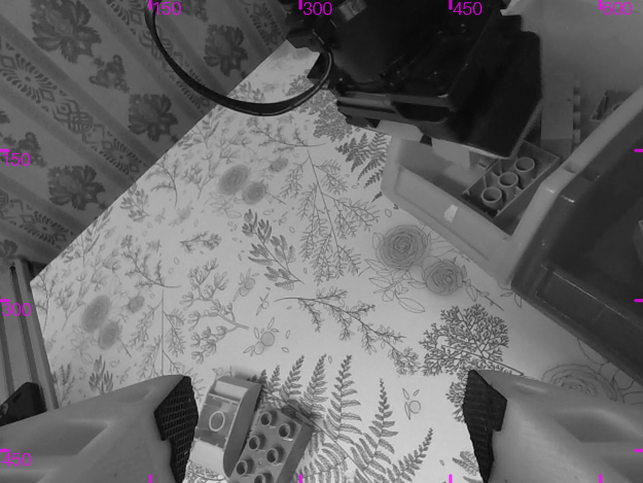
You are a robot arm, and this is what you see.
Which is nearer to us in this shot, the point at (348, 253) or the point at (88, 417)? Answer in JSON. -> {"result": "point at (88, 417)"}
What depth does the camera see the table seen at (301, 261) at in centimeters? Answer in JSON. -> {"result_cm": 34.7}
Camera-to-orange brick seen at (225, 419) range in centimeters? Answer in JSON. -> {"result_cm": 27.7}
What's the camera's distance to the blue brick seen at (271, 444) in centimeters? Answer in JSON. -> {"result_cm": 25.9}
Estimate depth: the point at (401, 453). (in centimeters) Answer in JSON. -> {"result_cm": 24.3}
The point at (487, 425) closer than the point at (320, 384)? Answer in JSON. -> {"result": true}
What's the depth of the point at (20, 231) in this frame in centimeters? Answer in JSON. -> {"result_cm": 53.1}
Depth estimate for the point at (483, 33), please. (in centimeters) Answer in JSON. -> {"result_cm": 15.5}
